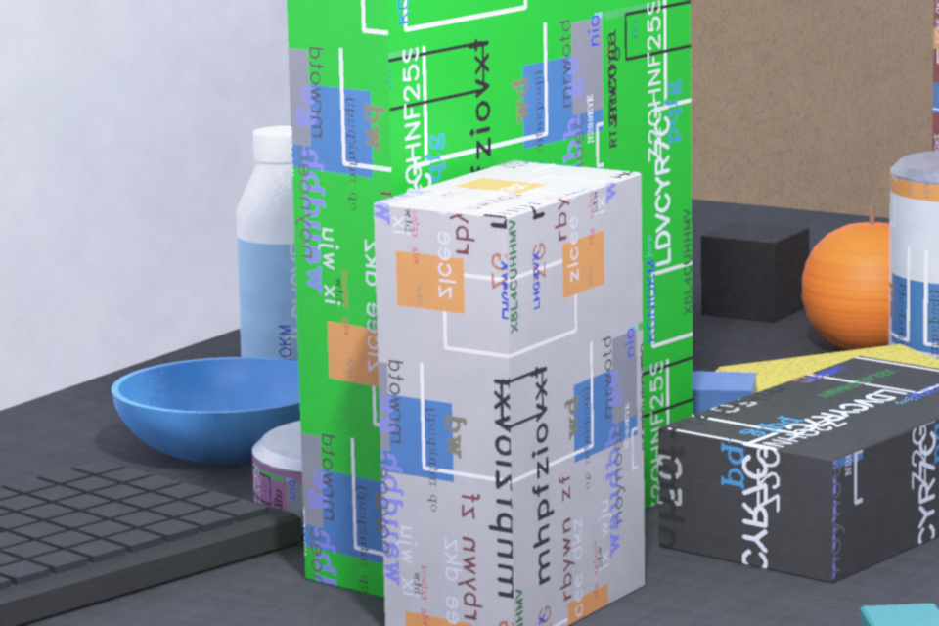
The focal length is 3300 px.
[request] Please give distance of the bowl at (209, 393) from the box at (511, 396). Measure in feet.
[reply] 1.2ft
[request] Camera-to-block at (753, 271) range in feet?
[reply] 5.7ft
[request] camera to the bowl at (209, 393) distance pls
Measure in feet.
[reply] 5.1ft
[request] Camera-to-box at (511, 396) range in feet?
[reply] 4.0ft
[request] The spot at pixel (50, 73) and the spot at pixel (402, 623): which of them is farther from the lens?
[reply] the spot at pixel (50, 73)
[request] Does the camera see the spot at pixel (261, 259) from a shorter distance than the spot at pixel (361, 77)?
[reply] no
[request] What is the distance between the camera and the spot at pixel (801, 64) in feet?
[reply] 11.4ft
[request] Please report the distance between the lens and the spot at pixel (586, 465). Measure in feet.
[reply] 4.1ft
